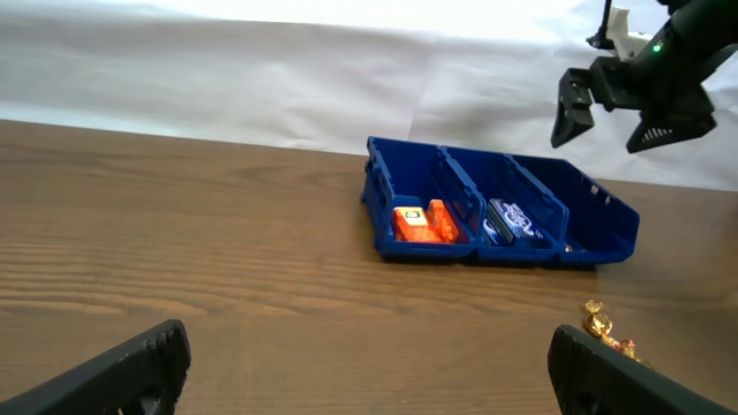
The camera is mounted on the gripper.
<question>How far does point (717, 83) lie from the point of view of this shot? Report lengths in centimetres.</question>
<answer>Maybe 64.7 cm.</answer>
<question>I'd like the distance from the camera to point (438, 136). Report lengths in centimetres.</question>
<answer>63.0 cm or so.</answer>
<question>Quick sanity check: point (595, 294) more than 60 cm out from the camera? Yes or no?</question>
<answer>no</answer>
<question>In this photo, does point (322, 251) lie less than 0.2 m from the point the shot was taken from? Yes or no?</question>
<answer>no</answer>
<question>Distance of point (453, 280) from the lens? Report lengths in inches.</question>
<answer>Depth: 15.5 in.</answer>
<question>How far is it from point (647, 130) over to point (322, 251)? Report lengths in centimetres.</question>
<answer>Close to 38.6 cm.</answer>
